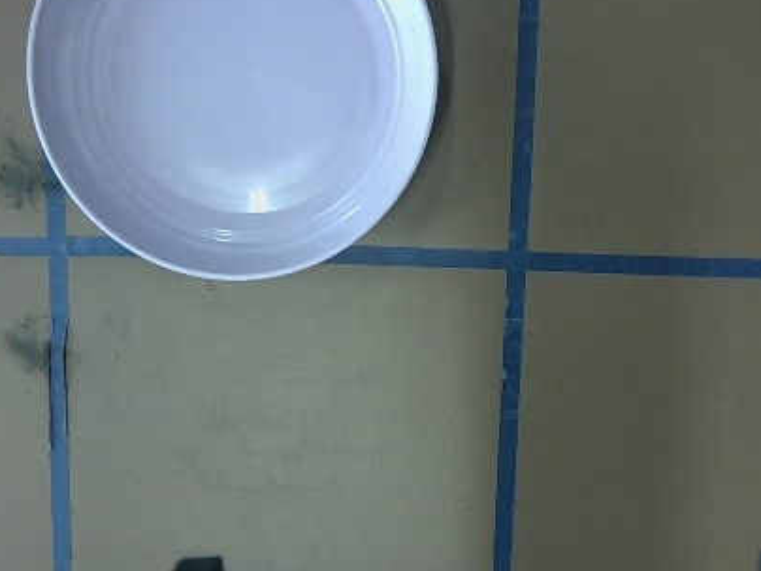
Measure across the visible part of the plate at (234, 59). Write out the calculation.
Physical size ≈ 19.7 cm
Edges: (27, 68), (436, 68)
Apparent size = 436 - 27 = 409 px
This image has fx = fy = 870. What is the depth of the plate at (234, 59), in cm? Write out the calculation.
Depth = focal length · physical size / apparent size = 870 · 19.7 / 409 = 41.9 cm
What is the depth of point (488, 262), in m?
0.45
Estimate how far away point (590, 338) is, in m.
0.45
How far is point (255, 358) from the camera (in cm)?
45.8
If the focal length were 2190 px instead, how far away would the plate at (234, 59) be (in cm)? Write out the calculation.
Depth = focal length · physical size / apparent size = 2190 · 19.7 / 409 = 105.5 cm
